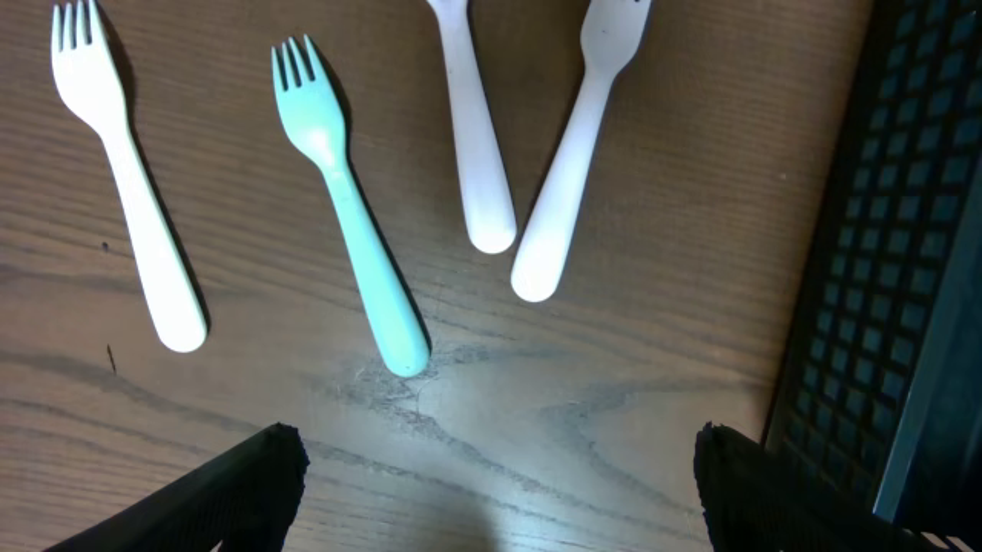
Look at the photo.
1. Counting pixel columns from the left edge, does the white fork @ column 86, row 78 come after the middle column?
no
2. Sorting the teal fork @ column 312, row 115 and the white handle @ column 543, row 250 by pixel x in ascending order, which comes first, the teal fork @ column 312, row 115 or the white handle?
the teal fork
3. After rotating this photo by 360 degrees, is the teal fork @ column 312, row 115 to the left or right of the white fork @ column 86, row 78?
right
